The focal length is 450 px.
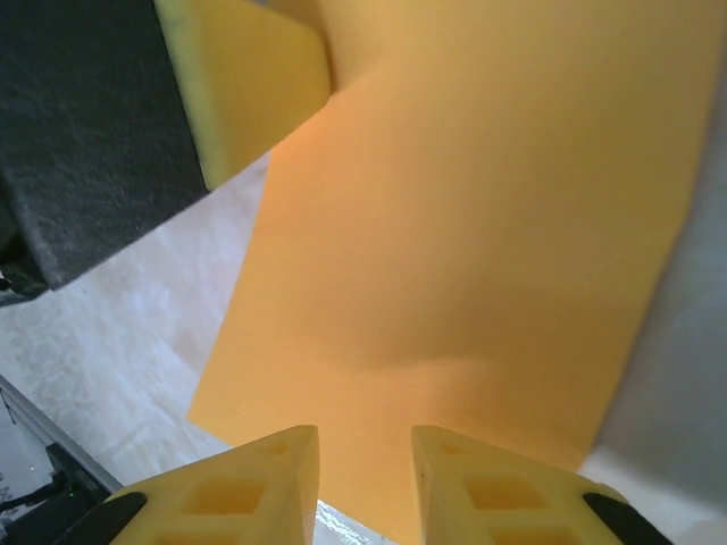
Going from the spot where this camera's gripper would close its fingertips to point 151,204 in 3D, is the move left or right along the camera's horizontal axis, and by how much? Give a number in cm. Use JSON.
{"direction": "left", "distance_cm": 3.1}

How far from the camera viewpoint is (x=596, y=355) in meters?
0.083

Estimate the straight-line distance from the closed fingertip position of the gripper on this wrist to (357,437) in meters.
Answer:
0.045

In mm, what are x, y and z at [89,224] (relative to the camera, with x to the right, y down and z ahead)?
(-38, -7, 61)

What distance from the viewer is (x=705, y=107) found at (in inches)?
2.44

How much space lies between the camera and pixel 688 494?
8.1cm

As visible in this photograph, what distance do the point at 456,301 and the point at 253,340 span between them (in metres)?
0.083

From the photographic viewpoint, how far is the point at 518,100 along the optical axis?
7.7cm

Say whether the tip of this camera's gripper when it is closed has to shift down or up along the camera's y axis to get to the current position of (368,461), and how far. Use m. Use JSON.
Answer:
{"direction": "down", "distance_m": 0.021}

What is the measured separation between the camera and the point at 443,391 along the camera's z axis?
4.28 inches

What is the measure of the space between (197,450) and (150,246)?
109 millimetres

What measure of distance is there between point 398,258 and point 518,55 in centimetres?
4.8

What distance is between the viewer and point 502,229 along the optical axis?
0.283 ft

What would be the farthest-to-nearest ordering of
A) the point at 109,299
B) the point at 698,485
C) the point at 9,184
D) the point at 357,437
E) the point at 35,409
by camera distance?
the point at 35,409, the point at 109,299, the point at 357,437, the point at 698,485, the point at 9,184

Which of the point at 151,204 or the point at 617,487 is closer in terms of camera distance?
the point at 151,204

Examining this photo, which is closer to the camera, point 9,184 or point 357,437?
point 9,184

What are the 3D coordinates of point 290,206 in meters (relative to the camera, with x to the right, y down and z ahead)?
(-0.020, -0.019, 0.121)

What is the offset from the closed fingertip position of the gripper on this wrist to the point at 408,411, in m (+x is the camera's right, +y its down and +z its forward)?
(0.011, 0.000, 0.025)

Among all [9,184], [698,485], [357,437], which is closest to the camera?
[9,184]

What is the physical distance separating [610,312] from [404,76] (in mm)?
59

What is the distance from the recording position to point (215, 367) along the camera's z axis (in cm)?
17.9

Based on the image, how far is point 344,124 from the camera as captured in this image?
0.331 ft

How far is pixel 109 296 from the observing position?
0.746ft

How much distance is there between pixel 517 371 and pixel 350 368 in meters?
0.050

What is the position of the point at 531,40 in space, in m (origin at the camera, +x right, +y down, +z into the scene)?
(0.027, -0.039, 0.072)

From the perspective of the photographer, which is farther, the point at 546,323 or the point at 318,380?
the point at 318,380

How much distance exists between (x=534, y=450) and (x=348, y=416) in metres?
0.056
